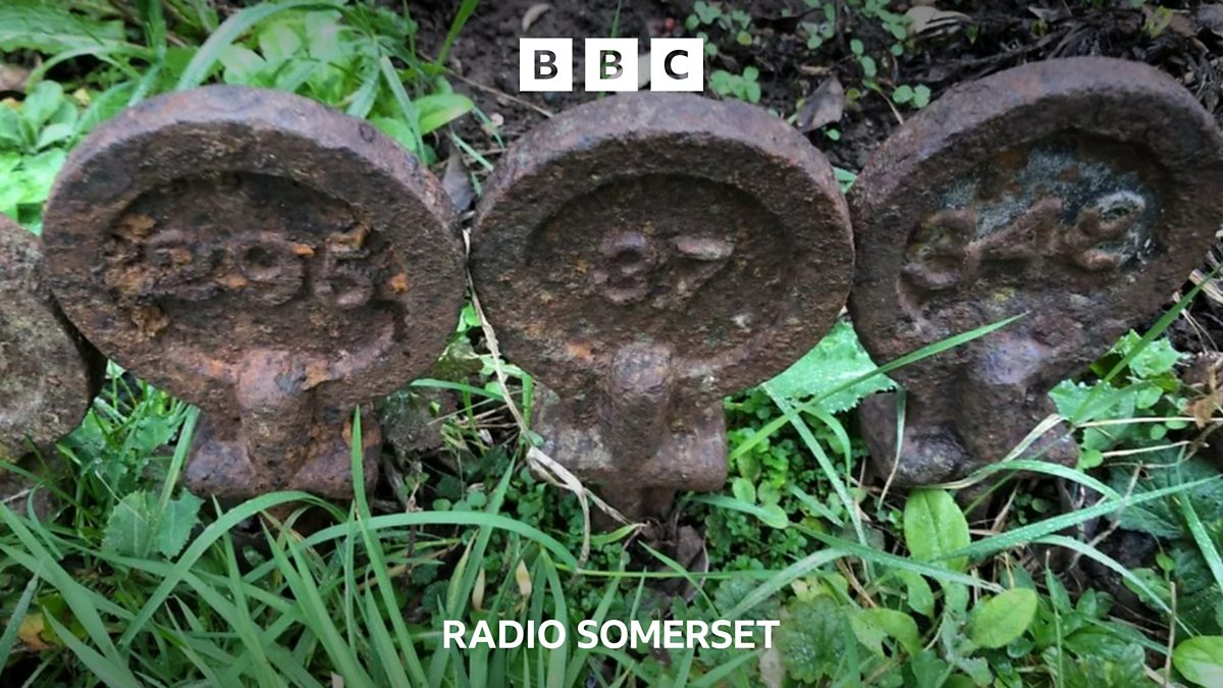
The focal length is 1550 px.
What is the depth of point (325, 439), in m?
0.585
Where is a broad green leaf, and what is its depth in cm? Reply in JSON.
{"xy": [832, 372], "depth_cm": 64.3}
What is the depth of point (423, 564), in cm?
60.2
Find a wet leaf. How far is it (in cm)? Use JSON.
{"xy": [936, 528], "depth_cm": 60.8}
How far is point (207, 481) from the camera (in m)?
0.581
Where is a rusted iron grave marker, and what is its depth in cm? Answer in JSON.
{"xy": [658, 280], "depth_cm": 53.5}
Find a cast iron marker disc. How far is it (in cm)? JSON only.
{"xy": [255, 248], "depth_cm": 51.4}
